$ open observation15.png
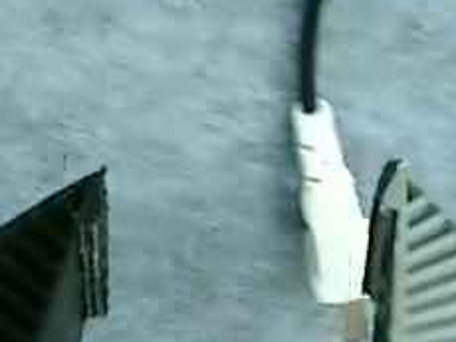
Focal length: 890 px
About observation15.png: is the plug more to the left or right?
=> Right
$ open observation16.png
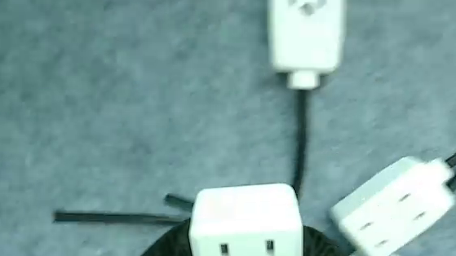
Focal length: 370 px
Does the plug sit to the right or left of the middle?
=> Right
